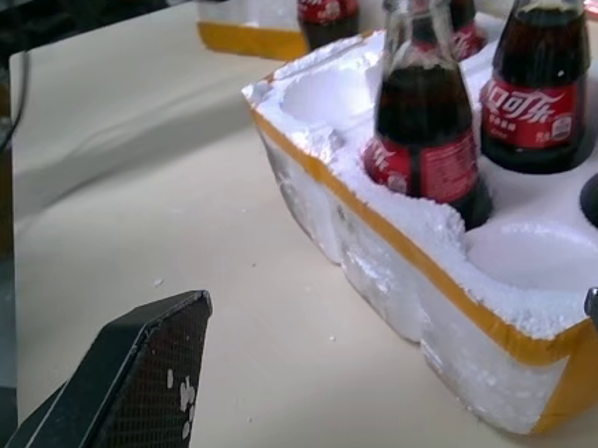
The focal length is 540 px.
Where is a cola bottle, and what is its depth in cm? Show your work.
Pixel: (534, 99)
Endpoints: (495, 57), (588, 64)
Span in pixels = √((588 - 495)² + (64 - 57)²) = 93 px
Real span ≈ 4.5 cm
Depth = focal length · real span / span in pixels = 540 · 4.5 / 93 = 26.1 cm
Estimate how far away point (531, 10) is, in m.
0.26
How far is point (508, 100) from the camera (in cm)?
27.8
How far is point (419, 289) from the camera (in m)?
0.25
